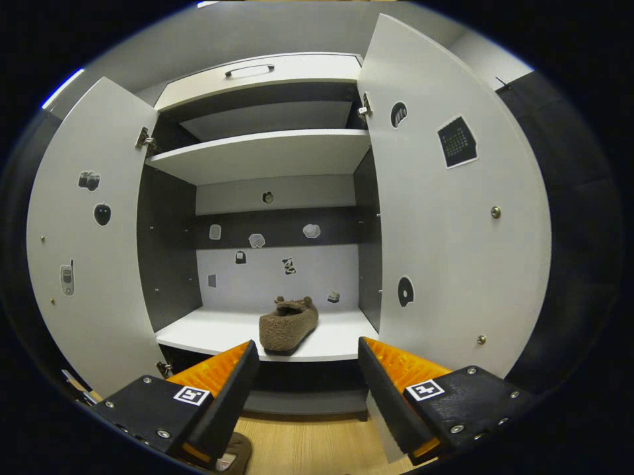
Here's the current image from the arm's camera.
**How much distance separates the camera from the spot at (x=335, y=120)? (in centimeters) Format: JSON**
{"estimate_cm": 57.6}

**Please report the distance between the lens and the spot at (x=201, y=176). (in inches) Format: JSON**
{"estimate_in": 21.4}

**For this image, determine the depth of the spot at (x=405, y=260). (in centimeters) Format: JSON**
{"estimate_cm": 26.4}

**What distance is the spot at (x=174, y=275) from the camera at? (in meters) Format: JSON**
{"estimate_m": 0.487}

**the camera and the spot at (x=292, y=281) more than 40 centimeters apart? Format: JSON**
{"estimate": true}

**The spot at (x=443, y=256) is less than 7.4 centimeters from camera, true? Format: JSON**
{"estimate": false}

